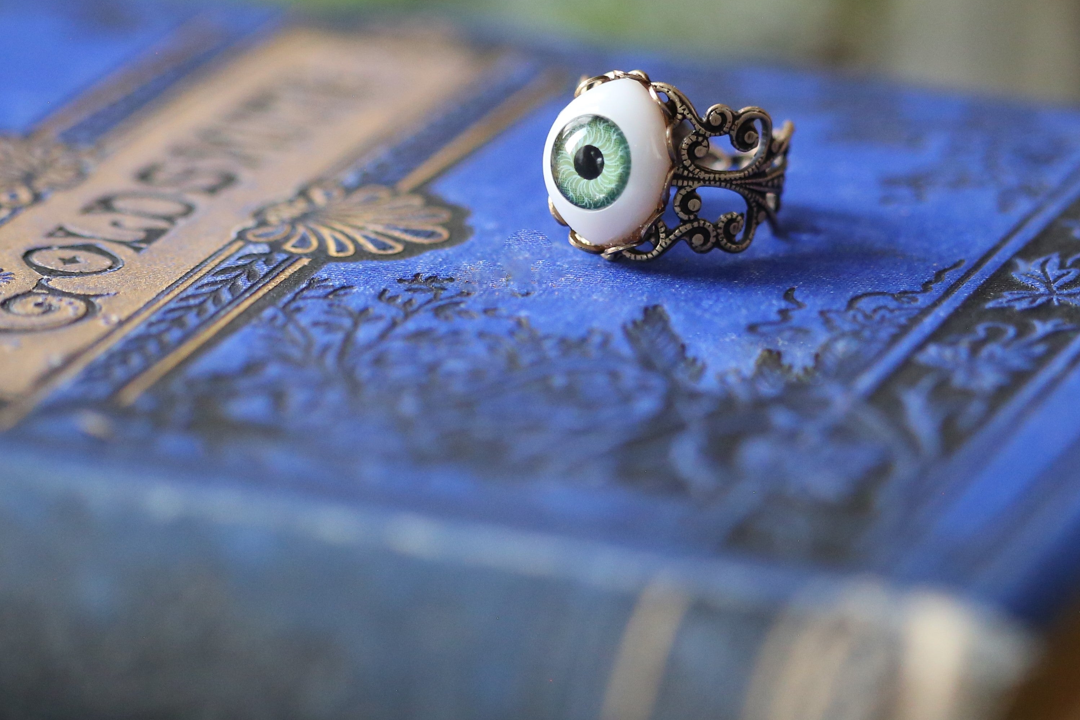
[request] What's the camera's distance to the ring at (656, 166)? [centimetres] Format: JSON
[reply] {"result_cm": 27.2}
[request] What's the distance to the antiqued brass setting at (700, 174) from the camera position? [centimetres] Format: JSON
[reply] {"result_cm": 27.6}
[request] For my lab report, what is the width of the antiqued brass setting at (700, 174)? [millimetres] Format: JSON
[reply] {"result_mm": 20}
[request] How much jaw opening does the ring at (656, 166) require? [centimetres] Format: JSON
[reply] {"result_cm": 1.6}
